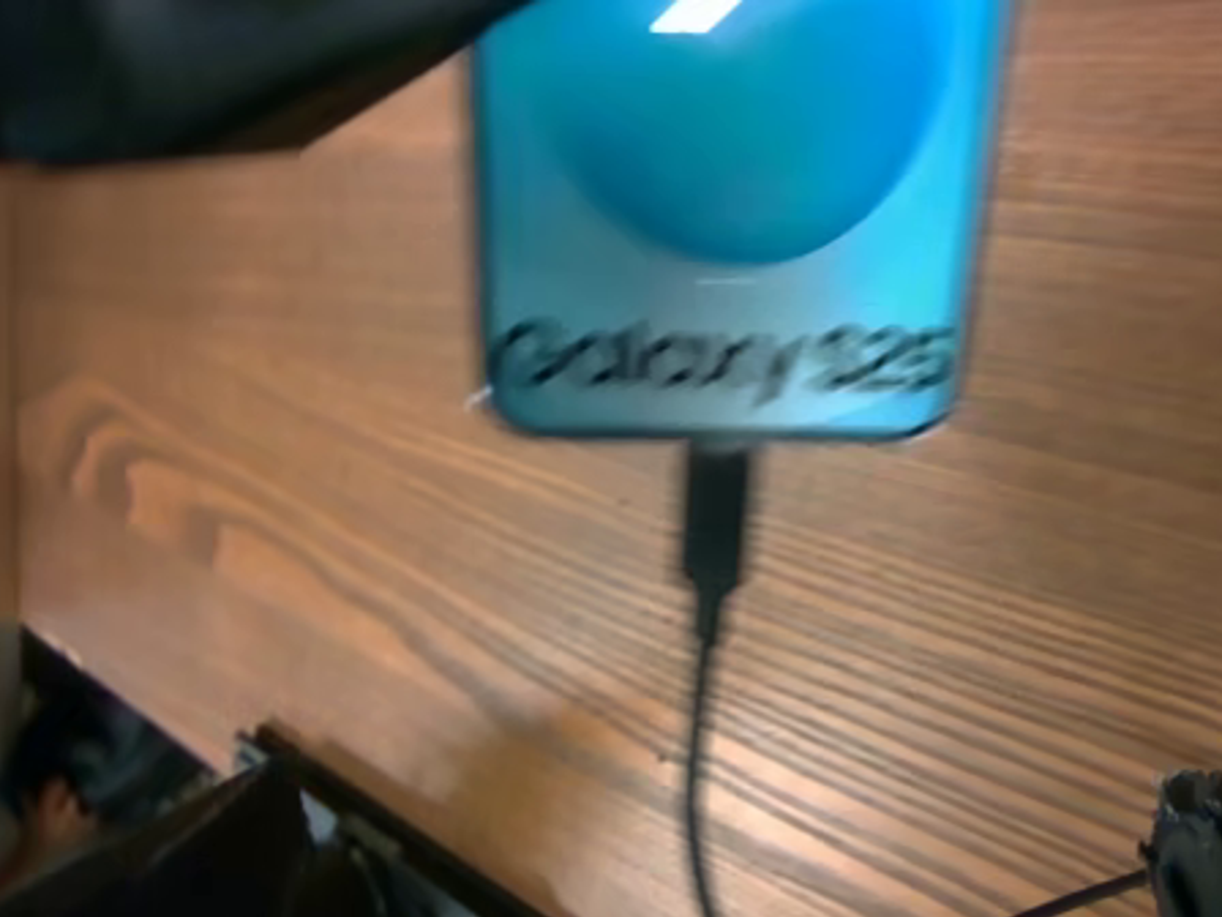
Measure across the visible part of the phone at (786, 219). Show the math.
Actual size ≈ 6.8 cm
Endpoints: (478, 219), (980, 219)
Size in the image = 980 - 478 = 502 px
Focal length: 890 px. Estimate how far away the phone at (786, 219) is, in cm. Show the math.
Depth = focal length · actual size / size in the image = 890 · 6.8 / 502 = 12.1 cm
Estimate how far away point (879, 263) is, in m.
0.123
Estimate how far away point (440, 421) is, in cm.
44.0
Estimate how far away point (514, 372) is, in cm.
12.2
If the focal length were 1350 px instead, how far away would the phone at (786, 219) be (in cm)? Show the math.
Depth = focal length · actual size / size in the image = 1350 · 6.8 / 502 = 18.3 cm
